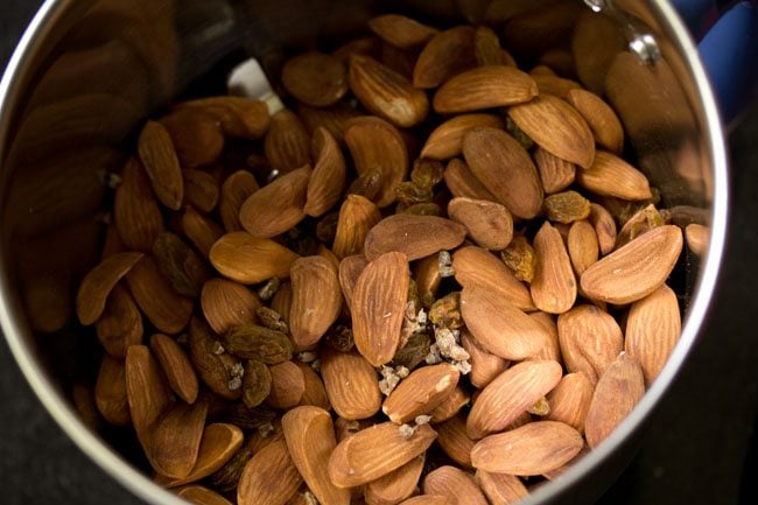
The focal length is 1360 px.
Query: Give me the width of the almond at pixel column 528, row 449, please. Answer in a sentence.
Result: To grasp the almond at pixel column 528, row 449, the gripper must open about 1.0 cm.
Query: Say the depth of the almond at pixel column 528, row 449. Answer in a sentence.
Result: Relative to the camera, the almond at pixel column 528, row 449 sits at a depth of 27.8 cm.
Query: I'd like the real length of the almond at pixel column 528, row 449, please. Answer in a sentence.
Result: The length of the almond at pixel column 528, row 449 is about 2.3 cm.
